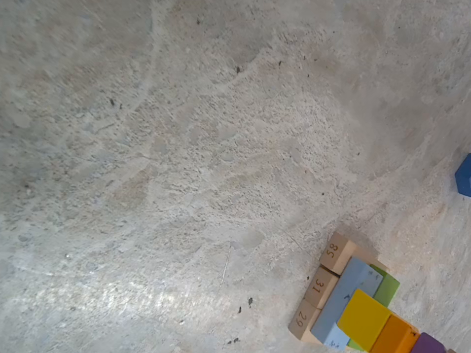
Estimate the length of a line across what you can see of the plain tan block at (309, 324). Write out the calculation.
Physical span ≈ 2.4 cm
Edges: (301, 340), (317, 309)
Span in the image = √((317 - 301)² + (340 - 309)²) = 35 px
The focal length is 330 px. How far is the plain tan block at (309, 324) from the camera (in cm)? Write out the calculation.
Distance = focal length × physical span / span in the image = 330 × 2.4 / 35 = 22.6 cm
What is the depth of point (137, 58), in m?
0.134
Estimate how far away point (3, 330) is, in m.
0.134
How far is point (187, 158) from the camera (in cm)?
16.0
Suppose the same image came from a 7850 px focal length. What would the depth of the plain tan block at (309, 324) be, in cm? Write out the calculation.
Distance = focal length × physical span / span in the image = 7850 × 2.4 / 35 = 538.3 cm
